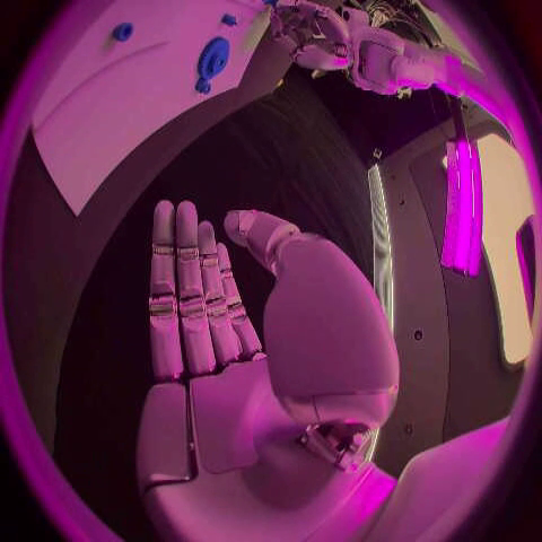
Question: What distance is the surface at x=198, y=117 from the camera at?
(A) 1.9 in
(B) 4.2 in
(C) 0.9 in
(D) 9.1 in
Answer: D

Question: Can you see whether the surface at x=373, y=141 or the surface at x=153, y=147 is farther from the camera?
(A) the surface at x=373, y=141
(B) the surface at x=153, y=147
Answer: A

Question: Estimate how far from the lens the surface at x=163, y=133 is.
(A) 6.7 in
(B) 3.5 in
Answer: A

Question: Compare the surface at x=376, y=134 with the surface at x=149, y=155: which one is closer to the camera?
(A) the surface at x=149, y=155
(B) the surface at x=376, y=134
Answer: A

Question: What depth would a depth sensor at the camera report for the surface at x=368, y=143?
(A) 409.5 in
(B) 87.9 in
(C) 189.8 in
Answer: B

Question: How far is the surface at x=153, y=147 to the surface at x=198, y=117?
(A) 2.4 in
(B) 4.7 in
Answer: B

